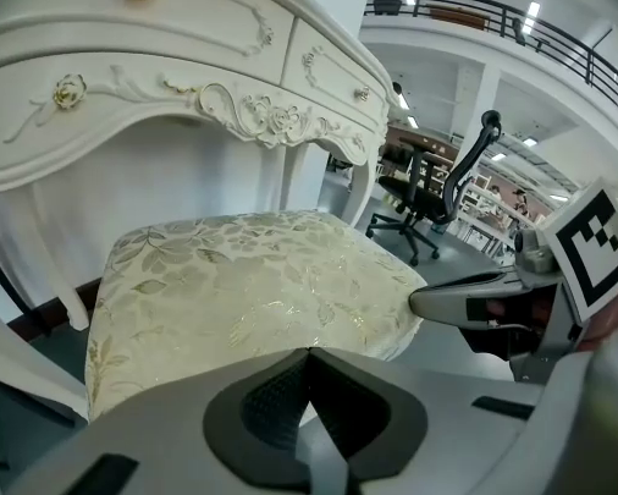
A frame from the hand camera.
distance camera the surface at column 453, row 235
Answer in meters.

2.359 meters

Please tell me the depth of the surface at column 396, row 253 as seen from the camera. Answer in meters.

1.264 meters

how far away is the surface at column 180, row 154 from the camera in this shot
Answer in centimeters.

47.8 centimeters

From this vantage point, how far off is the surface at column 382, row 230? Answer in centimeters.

157.7 centimeters

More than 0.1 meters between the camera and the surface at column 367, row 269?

yes

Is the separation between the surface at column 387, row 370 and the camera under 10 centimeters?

yes

